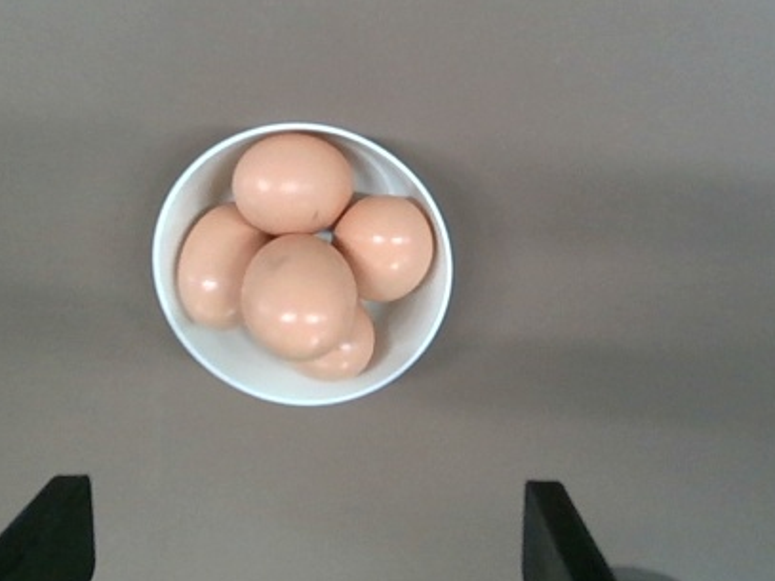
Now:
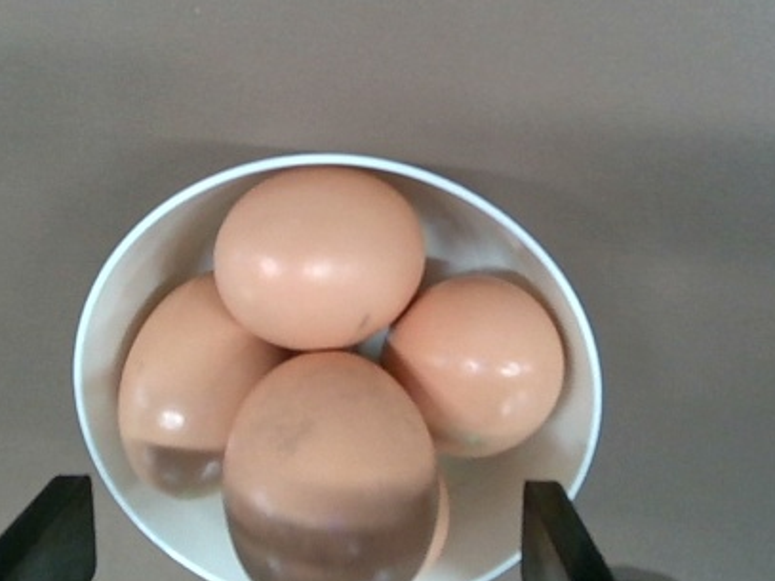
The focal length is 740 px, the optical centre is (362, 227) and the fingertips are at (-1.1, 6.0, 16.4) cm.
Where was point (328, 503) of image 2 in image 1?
[296, 295]
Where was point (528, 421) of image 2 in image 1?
[411, 273]
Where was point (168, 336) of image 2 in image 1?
[206, 234]
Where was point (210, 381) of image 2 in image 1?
[231, 260]
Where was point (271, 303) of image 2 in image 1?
[264, 206]
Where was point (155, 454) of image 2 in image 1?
[200, 304]
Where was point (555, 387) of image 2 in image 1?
[426, 254]
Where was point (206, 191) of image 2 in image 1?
[226, 147]
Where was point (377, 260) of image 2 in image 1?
[324, 182]
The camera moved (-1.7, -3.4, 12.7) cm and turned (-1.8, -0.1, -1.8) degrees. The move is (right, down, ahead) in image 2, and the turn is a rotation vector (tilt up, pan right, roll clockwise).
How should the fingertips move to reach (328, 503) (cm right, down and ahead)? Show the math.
Match in image 1: (296, 295)
Lens distortion: small
Corrected for the turn = (296, 295) rotated by (1.8, 0.1, 1.8) degrees = (296, 270)
Shift in y = 270 - 503 = -233 px
Pixels from centre = 270 - 227 = 43 px
Depth = (focal length * move down - pixels from centre * move ahead) / shift = (740 * (-3.4) - 43 * 12.7) / (-233) = (-2516 - 546.1) / (-233) = -3062.1 / (-233) = 13.1 cm
Right of the camera = (x - centre x) * depth / focal length = (328 - 362) * 13.1 / 740 = -0.6 cm
Down from the camera = (y - centre y) * depth / focal length = (503 - 227) * 13.1 / 740 = 4.9 cm
From the fingertips = (right, down, depth) - fingertips = (-0.6, 4.9, 13.1) - (-1.1, 6.0, 16.4) = (0.5, -1.1, -3.3) cm
Is that point where the fingertips would close? maybe
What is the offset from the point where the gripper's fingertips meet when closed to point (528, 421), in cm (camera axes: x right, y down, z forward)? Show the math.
Match in image 1: (411, 273)
Lens distortion: small
Corrected for the turn = (411, 273) rotated by (1.8, 0.1, 1.8) degrees = (411, 251)
Shift in y = 251 - 421 = -170 px
Pixels from centre = 251 - 227 = 24 px
Depth = (focal length * move down - pixels from centre * move ahead) / shift = (740 * (-3.4) - 24 * 12.7) / (-170) = (-2516 - 304.8) / (-170) = -2820.8 / (-170) = 16.6 cm
Right of the camera = (x - centre x) * depth / focal length = (528 - 362) * 16.6 / 740 = 3.7 cm
Down from the camera = (y - centre y) * depth / focal length = (421 - 227) * 16.6 / 740 = 4.4 cm
From the fingertips = (right, down, depth) - fingertips = (3.7, 4.4, 16.6) - (-1.1, 6.0, 16.4) = (4.8, -1.6, 0.2) cm
Is that point where the fingertips would close? maybe
